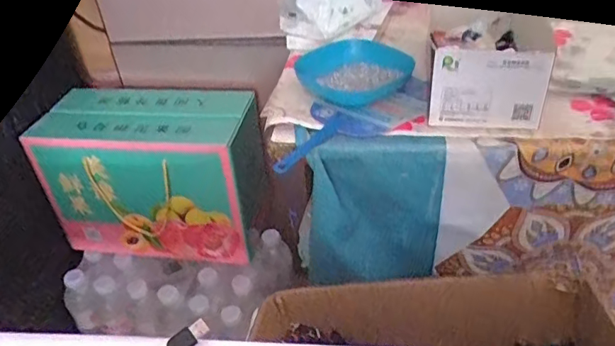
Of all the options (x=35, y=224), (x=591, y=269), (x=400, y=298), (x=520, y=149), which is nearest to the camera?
(x=520, y=149)

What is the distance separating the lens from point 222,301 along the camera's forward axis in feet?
2.74

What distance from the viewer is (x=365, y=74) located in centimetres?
67.3

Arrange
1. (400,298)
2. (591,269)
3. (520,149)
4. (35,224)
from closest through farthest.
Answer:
(520,149) < (591,269) < (400,298) < (35,224)

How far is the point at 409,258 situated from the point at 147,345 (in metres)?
0.39

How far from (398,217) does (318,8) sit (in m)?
0.30

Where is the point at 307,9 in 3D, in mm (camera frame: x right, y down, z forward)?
(0, -224, 713)

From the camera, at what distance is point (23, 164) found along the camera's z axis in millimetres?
828

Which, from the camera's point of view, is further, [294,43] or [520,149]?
[294,43]

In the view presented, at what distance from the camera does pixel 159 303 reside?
0.82 metres

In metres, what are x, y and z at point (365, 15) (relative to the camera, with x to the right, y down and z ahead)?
(0.084, -0.228, 0.753)

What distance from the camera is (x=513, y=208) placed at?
607 millimetres

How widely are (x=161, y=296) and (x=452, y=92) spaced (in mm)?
542

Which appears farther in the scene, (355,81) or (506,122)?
(355,81)

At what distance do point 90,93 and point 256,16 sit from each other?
302 millimetres

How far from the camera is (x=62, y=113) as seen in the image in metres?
0.78

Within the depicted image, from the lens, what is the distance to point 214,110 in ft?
2.61

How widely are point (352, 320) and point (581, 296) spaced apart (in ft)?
1.01

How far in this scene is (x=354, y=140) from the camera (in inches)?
23.07

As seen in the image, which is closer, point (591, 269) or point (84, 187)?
point (591, 269)

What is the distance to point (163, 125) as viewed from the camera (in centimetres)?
75.5

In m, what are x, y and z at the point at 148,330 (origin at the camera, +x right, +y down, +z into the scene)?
(-0.261, 0.259, 0.854)

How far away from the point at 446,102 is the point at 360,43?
146mm
